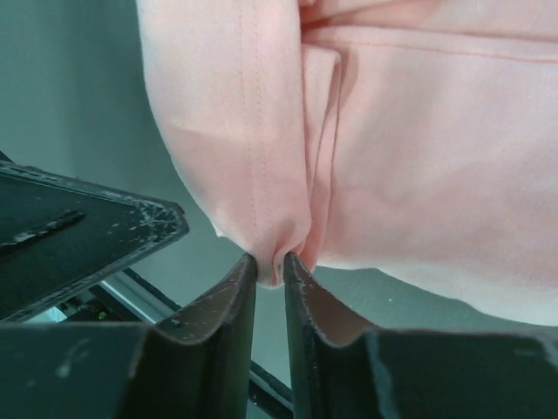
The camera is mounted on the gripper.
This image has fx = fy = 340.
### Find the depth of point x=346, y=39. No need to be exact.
13 cm

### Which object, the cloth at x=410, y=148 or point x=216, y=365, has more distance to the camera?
the cloth at x=410, y=148

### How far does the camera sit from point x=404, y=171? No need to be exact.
14 cm

